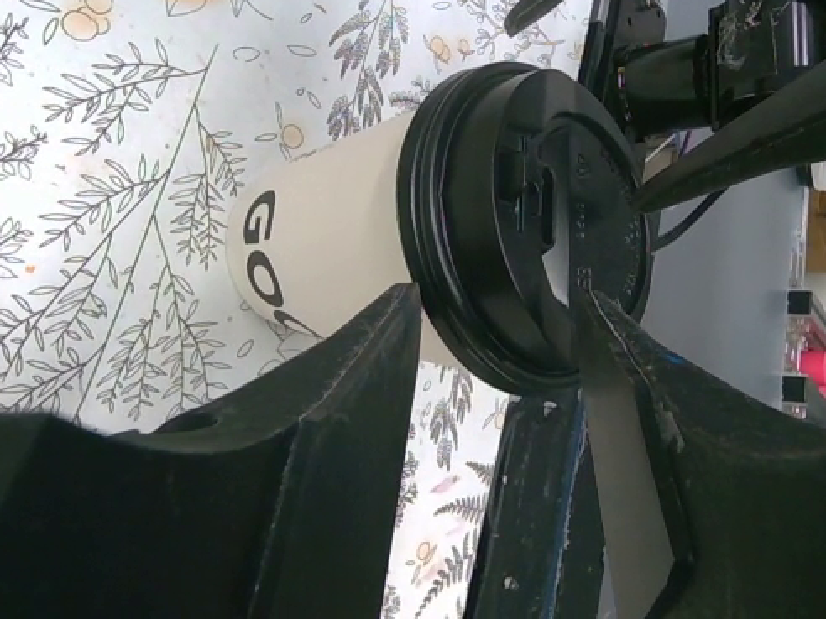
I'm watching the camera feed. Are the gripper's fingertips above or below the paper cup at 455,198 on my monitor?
below
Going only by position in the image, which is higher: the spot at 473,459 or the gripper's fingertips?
the gripper's fingertips
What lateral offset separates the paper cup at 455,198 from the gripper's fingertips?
left 0.9 cm
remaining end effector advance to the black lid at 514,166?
about 2.4 cm
